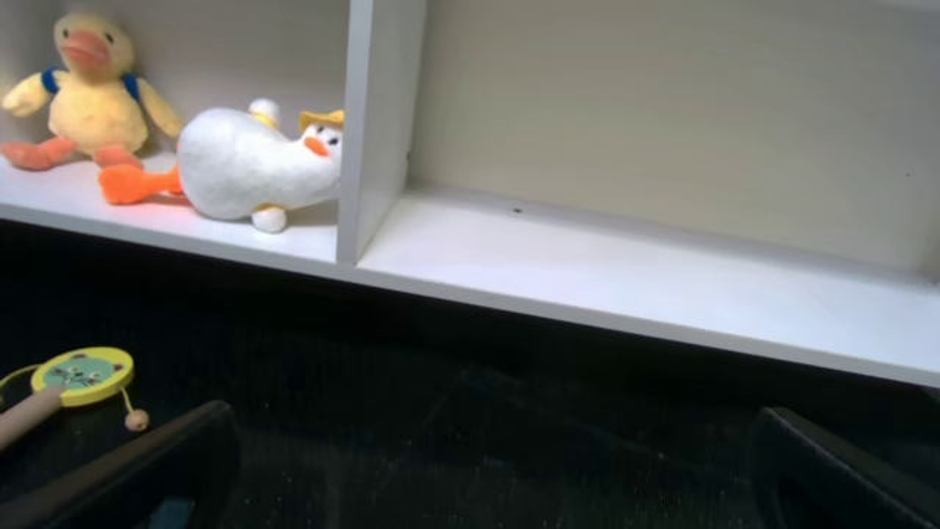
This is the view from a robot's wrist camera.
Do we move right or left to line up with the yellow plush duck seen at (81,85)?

left

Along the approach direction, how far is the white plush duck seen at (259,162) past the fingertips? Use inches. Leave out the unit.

9.2

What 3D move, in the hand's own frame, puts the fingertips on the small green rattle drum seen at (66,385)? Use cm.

24.1 left, 12.2 down, 13.9 forward

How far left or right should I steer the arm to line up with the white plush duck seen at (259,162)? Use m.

0.140 left

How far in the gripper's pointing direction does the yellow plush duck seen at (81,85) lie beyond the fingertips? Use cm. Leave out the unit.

31.8

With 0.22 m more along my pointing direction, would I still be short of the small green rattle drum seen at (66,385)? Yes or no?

no

